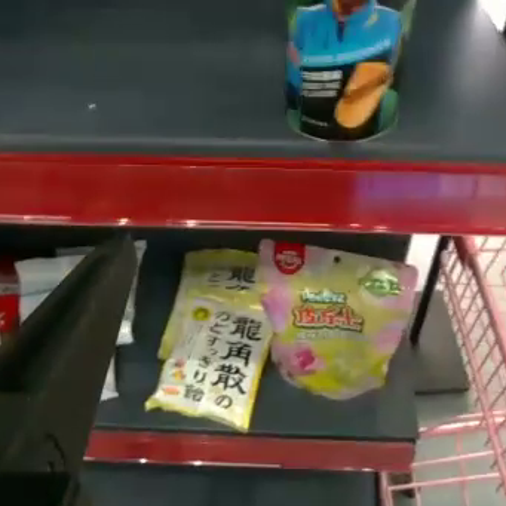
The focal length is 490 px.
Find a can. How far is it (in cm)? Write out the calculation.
Pixel: (349, 34)
Endpoints: (288, 70), (395, 70)
Size in the image = 395 − 288 = 107 px
Actual size ≈ 5.6 cm
Distance = focal length × actual size / size in the image = 490 × 5.6 / 107 = 25.6 cm
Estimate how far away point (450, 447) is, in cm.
108.1
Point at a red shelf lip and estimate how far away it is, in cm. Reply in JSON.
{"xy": [101, 190], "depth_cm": 30.3}
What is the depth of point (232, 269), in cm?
72.8
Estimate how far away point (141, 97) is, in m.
0.317
